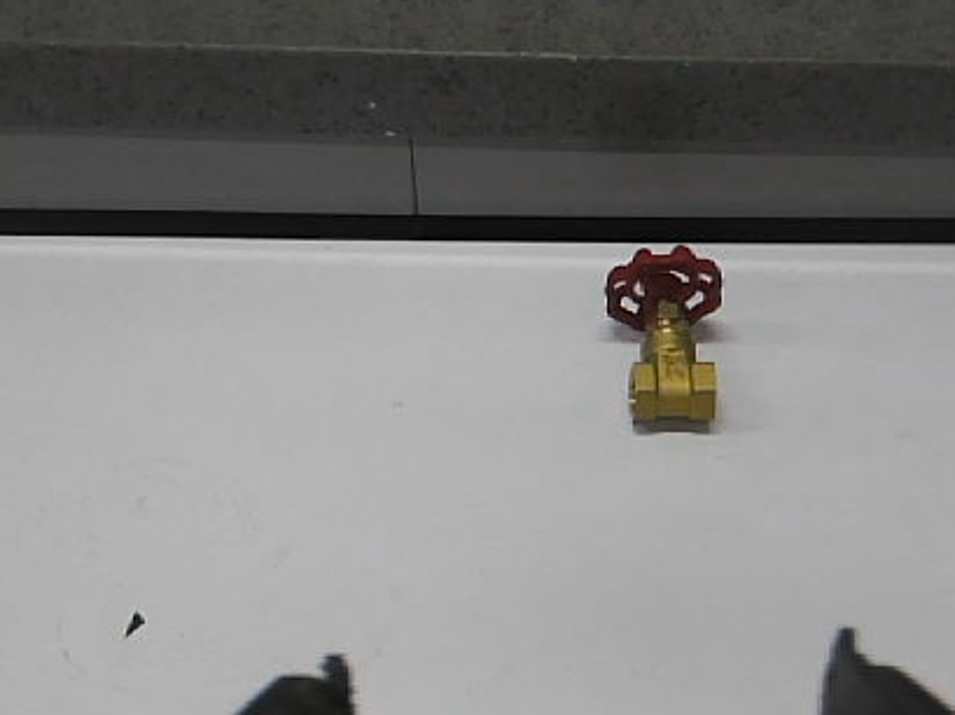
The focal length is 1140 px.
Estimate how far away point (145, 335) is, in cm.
50.7
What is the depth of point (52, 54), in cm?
48.7
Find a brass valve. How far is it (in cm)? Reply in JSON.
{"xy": [661, 295], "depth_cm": 49.4}
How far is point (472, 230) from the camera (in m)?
0.57
